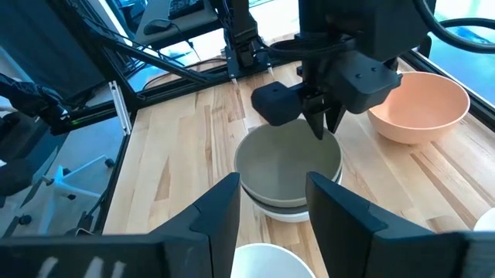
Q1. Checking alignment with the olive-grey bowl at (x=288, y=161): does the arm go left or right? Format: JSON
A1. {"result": "right"}

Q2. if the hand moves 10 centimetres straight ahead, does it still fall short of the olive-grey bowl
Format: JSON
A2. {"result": true}

